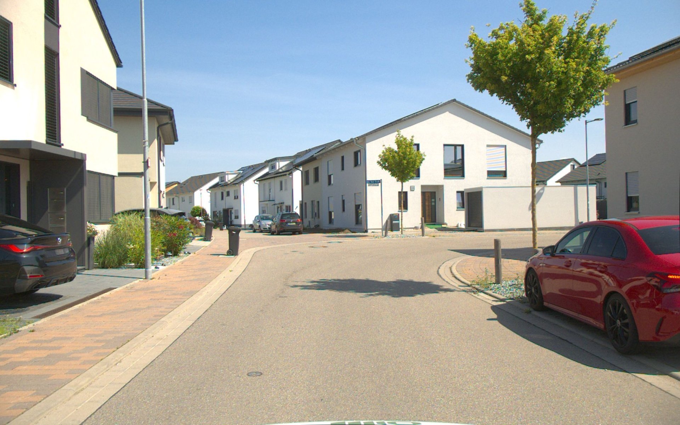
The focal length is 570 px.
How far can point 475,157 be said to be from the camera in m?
40.1

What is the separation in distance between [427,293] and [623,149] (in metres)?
12.5

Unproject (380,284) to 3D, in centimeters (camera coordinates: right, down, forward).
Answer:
(75, 157, 1247)

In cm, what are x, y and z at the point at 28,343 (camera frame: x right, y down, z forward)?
(-366, 148, 660)

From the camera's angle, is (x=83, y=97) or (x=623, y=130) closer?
(x=83, y=97)

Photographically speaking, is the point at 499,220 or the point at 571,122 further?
the point at 499,220

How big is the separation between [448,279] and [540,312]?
4.59m

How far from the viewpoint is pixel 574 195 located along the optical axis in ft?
116

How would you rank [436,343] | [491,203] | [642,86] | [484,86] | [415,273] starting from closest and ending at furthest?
[436,343], [484,86], [415,273], [642,86], [491,203]

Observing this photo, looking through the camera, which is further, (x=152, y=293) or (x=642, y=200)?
(x=642, y=200)

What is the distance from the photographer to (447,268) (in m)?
16.0

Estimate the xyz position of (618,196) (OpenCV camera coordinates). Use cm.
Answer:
(967, -43, 2027)

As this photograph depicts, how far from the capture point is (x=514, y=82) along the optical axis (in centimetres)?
1088

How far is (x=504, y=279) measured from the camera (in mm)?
12190

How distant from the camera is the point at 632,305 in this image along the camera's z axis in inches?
243

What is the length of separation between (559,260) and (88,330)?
21.1ft

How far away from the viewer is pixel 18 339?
6737 millimetres

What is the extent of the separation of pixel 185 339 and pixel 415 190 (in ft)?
107

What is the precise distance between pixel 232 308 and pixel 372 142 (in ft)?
96.7

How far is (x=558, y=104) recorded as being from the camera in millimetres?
10293

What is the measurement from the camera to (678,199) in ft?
57.4

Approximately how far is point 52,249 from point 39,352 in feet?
10.6

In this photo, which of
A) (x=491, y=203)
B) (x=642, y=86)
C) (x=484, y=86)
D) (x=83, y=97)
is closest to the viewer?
(x=484, y=86)
